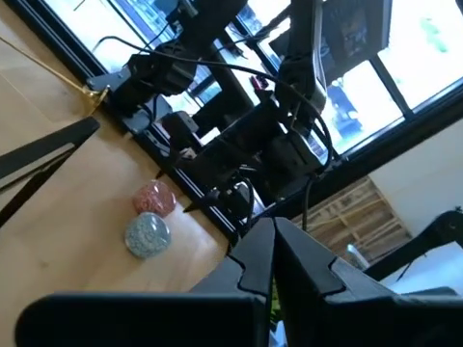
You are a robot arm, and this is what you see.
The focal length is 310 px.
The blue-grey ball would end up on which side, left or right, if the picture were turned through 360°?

Left

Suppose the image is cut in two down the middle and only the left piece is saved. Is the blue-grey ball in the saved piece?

Yes

